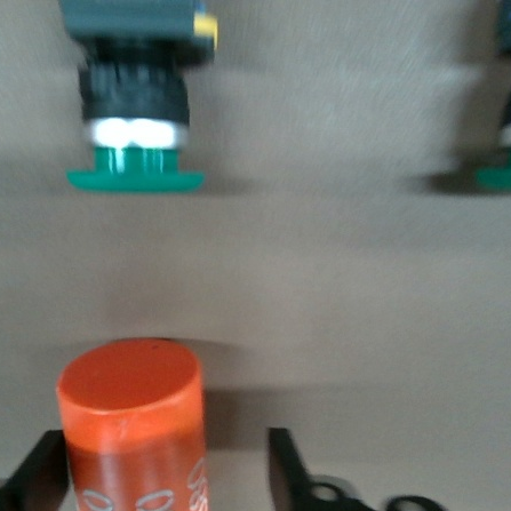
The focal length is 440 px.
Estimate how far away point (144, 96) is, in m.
0.110
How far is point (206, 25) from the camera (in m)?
0.109
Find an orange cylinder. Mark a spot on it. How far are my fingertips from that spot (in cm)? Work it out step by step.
Where the fingertips would meet: at (169, 446), depth ~ 16.4 cm
Orange cylinder: at (130, 394), depth ~ 13.1 cm
Forward = object depth - fingertip depth = 13.1 - 16.4 = -3.3 cm
Right of the fingertips ~ -0.9 cm
Down from the fingertips ~ -2.8 cm
Distance = sqrt(forward**2 + right**2 + down**2) = sqrt((-3.3)**2 + (-0.9)**2 + (-2.8)**2) = 4.4 cm
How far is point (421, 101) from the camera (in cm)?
13.4
